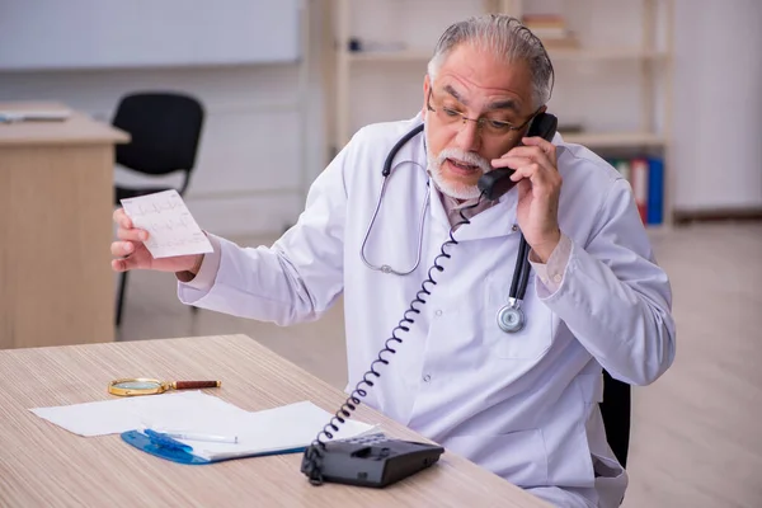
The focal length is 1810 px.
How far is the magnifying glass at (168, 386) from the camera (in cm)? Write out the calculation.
Edge pixels: (107, 387), (219, 387)
Physical size ≈ 18.2 cm
Size in pixels = 219 - 107 = 112 px
Depth = focal length · physical size / size in pixels = 1810 · 18.2 / 112 = 294.1 cm
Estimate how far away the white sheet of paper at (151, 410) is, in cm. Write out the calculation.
Edge pixels: (53, 424), (236, 406)
Physical size ≈ 28.8 cm
Size in pixels = √((236 - 53)² + (424 - 406)²) = 184 px
Depth = focal length · physical size / size in pixels = 1810 · 28.8 / 184 = 283.3 cm
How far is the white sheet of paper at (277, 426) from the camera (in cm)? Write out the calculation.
Edge pixels: (195, 454), (361, 421)
Physical size ≈ 25.7 cm
Size in pixels = √((361 - 195)² + (454 - 421)²) = 169 px
Depth = focal length · physical size / size in pixels = 1810 · 25.7 / 169 = 275.2 cm
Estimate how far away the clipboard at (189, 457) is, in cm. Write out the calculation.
Edge pixels: (125, 431), (303, 451)
Physical size ≈ 26.4 cm
Size in pixels = √((303 - 125)² + (451 - 431)²) = 179 px
Depth = focal length · physical size / size in pixels = 1810 · 26.4 / 179 = 266.9 cm
